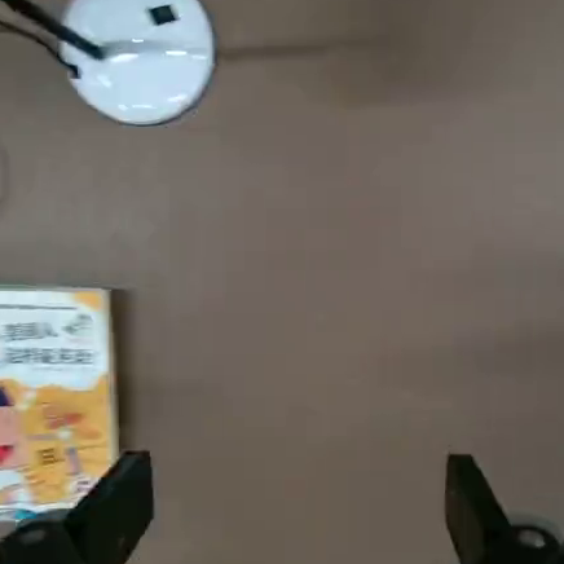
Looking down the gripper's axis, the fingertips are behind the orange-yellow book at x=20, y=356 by 318 millimeters.
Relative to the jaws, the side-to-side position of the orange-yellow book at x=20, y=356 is 296 millimeters left.
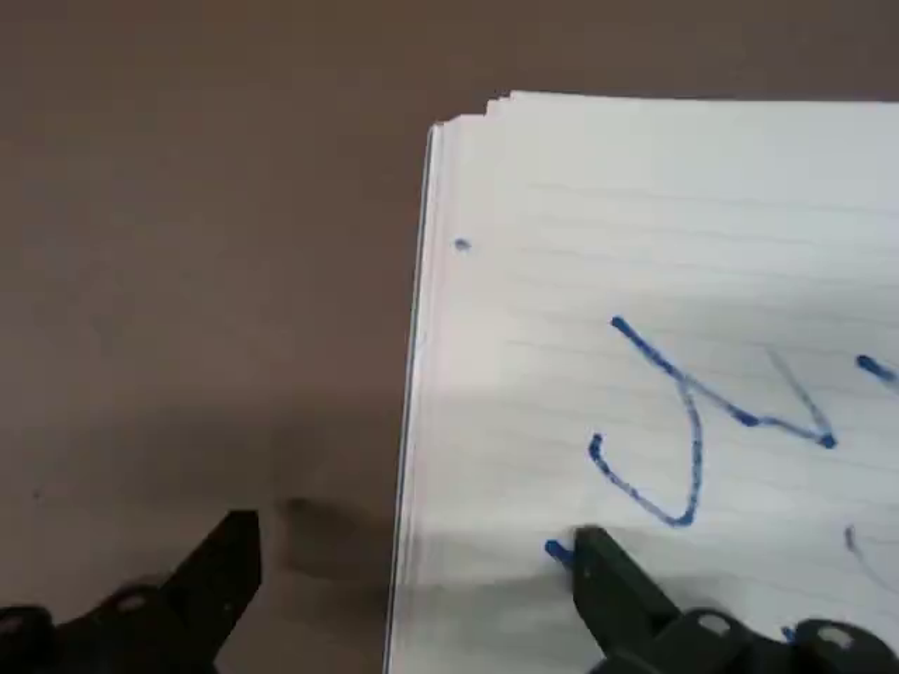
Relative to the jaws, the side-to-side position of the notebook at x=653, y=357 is 59 millimeters right.
